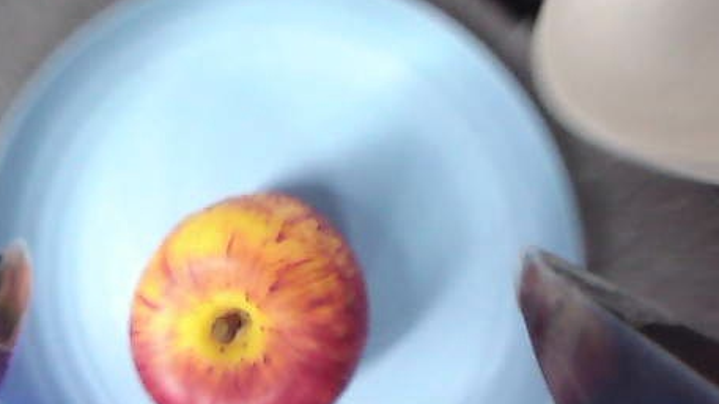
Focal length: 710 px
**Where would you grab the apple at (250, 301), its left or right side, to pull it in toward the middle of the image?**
Right.

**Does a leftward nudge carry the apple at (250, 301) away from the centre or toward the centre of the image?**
Away from the centre.

